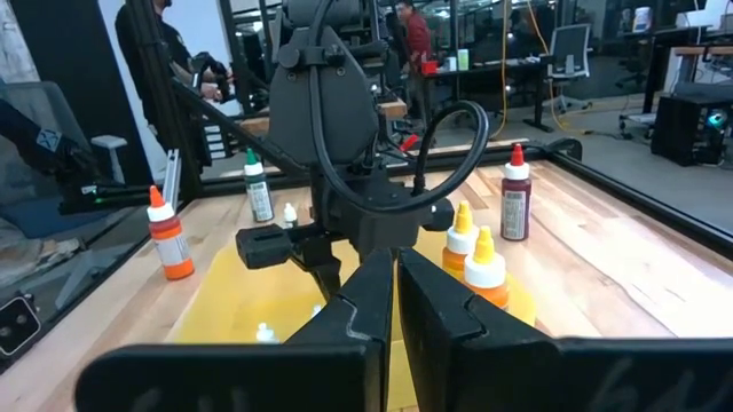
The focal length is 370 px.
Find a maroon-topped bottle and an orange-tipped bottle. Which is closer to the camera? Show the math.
Maroon-topped bottle: pixel (515, 182), depth ≈ 44.4 cm
Orange-tipped bottle: pixel (485, 261), depth ≈ 25.1 cm
Comparison: 25.1 < 44.4
Answer: orange-tipped bottle
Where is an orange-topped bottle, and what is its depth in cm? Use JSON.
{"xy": [462, 232], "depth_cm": 29.5}
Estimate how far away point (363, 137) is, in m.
0.212
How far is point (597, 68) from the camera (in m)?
4.306
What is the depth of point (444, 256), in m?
0.306
